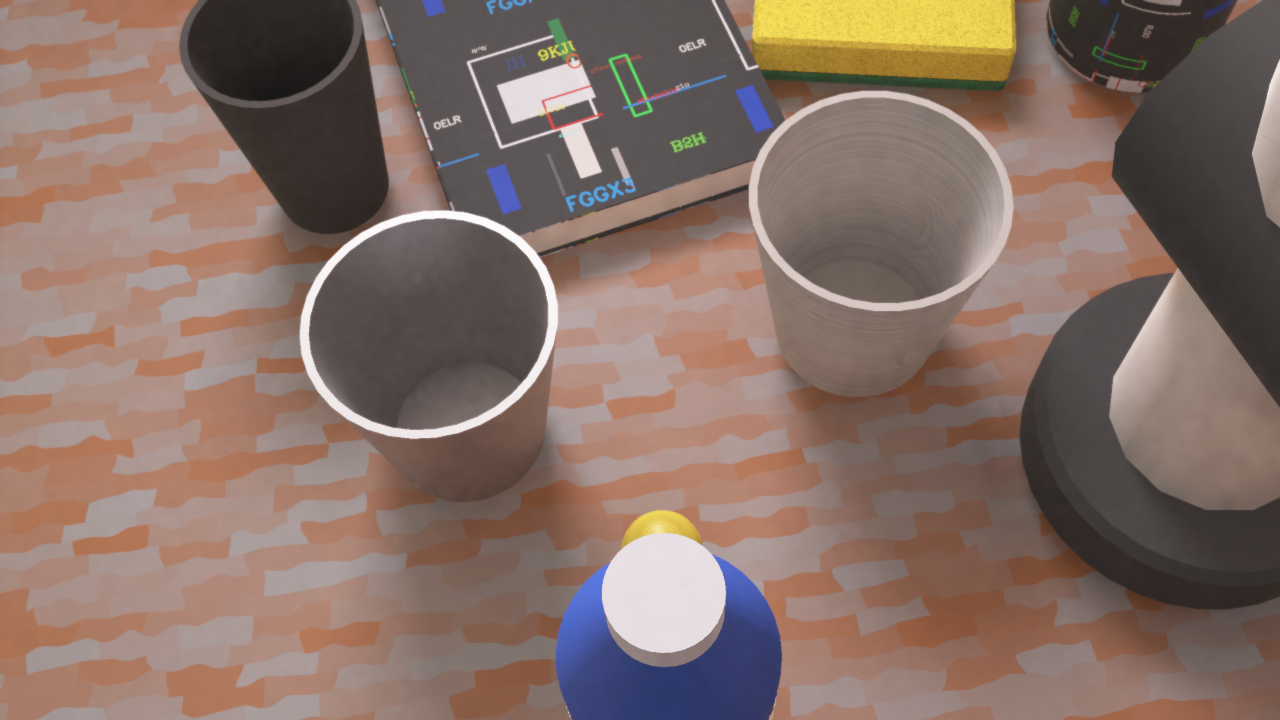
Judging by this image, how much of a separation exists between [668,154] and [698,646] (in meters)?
0.299

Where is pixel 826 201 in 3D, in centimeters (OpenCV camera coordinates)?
(7.3, -6.2, 55.5)

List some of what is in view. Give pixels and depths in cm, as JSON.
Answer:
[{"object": "cup", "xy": [437, 349], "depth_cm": 56.2}]

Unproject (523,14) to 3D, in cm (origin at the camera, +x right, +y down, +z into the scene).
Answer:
(-5.2, -15.5, 63.2)

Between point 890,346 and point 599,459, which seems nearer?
point 890,346

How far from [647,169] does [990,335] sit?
0.157 metres

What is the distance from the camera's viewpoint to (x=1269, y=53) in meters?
0.373

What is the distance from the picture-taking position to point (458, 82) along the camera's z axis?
61.6 cm

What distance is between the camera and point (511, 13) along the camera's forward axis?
632 millimetres

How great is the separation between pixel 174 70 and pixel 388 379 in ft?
0.690

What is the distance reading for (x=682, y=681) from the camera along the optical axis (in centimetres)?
35.7

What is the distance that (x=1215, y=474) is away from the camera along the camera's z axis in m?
0.477

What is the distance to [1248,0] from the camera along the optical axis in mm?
647

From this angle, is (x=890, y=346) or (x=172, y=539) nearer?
(x=890, y=346)

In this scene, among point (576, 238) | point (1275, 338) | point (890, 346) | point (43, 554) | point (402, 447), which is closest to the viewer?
point (1275, 338)

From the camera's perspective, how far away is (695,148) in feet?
1.953

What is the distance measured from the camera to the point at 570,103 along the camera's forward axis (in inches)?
23.96

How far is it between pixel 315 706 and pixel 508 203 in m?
0.214
